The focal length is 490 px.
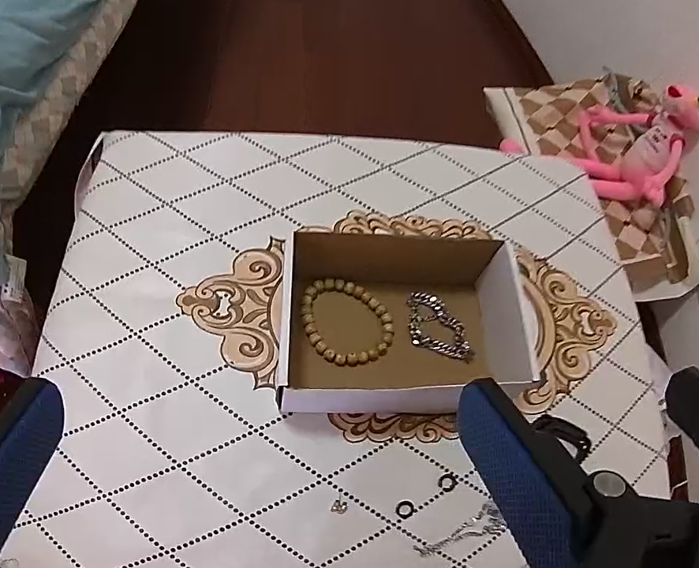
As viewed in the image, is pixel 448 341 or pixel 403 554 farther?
pixel 448 341

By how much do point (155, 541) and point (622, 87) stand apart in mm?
1130

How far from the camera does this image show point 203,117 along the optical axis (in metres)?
1.106

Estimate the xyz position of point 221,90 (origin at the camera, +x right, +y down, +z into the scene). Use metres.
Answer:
(-0.326, -0.509, 1.167)

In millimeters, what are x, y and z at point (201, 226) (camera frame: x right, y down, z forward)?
(-135, -52, 426)

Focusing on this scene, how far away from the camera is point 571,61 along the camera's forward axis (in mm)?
1154

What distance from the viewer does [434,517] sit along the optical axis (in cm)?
33.3

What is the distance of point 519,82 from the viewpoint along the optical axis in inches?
54.27

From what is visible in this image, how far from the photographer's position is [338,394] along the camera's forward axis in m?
0.306

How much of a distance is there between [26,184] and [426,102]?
1.055 metres

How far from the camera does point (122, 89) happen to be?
1122 millimetres

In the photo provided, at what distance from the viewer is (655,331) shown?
34.96 inches

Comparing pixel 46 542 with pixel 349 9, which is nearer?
pixel 46 542

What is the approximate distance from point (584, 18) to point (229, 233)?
46.05 inches

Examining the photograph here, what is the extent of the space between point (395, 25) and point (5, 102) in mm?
1355

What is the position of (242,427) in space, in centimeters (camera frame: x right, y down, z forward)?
(-7.6, 10.9, 34.5)

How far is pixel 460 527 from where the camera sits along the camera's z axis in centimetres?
33.1

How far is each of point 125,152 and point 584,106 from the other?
0.901 meters

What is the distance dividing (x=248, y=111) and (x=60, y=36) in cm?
68.0

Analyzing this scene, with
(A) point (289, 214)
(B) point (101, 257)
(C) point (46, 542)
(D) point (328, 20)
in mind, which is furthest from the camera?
(D) point (328, 20)

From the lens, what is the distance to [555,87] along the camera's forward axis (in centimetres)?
95.0

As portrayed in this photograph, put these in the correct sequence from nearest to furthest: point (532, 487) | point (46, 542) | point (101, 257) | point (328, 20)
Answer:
point (532, 487)
point (46, 542)
point (101, 257)
point (328, 20)

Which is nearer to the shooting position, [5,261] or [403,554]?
[403,554]
